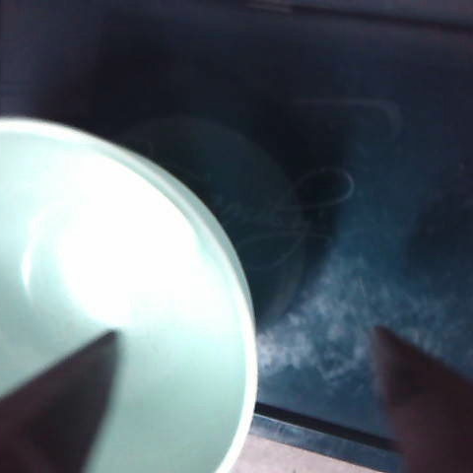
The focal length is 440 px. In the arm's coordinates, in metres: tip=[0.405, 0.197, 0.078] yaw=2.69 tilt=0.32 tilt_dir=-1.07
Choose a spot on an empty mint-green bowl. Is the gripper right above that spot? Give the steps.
Empty mint-green bowl: at (70, 297)
Going straight down, the gripper lands at: (248, 342)
Gap right in the picture ≈ -0.072 m
Gap up in the picture ≈ -0.002 m
Picture right, in the arm's axes = (cos(yaw), sin(yaw)) = (cos(2.69), sin(2.69)) = (-0.900, 0.436)
Picture up, in the arm's axes = (-sin(yaw), cos(yaw)) = (-0.436, -0.900)
Move = gap right * picture right + gap up * picture up = -0.072 * (-0.900, 0.436) + (-0.002) * (-0.436, -0.900) = (0.066, -0.030) m
Target = tip + move = (0.405, 0.197) + (0.066, -0.030) = (0.471, 0.167) m
Length of the move = sqrt(0.066^2 + (-0.030)^2) = 0.072 m
Lined up (within 0.02 m)? 0.072 >= 0.02, so no
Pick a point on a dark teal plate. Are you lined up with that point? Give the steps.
Dark teal plate: at (90, 286)
Going straight down, the gripper lands at: (248, 342)
Gap right in the picture ≈ -0.066 m
Gap up in the picture ≈ 0.003 m
Picture right, in the arm's axes = (cos(yaw), sin(yaw)) = (cos(2.69), sin(2.69)) = (-0.900, 0.436)
Picture up, in the arm's axes = (-sin(yaw), cos(yaw)) = (-0.436, -0.900)
Move = gap right * picture right + gap up * picture up = -0.066 * (-0.900, 0.436) + 0.003 * (-0.436, -0.900) = (0.058, -0.031) m
Target = tip + move = (0.405, 0.197) + (0.058, -0.031) = (0.463, 0.166) m
Length of the move = sqrt(0.058^2 + (-0.031)^2) = 0.066 m
Lined up (within 0.02 m)? 0.066 >= 0.02, so no
